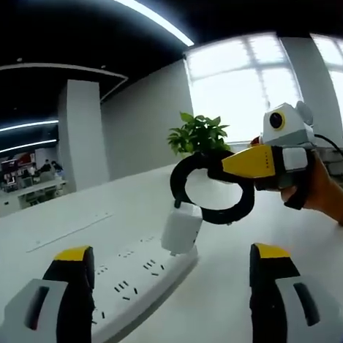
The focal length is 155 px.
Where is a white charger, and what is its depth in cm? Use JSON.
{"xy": [181, 228], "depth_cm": 13.9}
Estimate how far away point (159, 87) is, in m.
2.561
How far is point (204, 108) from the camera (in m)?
2.214
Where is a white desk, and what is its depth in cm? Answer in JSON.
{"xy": [234, 285], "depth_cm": 13.4}
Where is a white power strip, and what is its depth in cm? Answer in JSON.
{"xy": [135, 275], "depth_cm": 14.2}
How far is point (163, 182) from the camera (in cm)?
77.6
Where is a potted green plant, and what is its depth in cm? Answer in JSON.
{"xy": [198, 133], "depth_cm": 82.7}
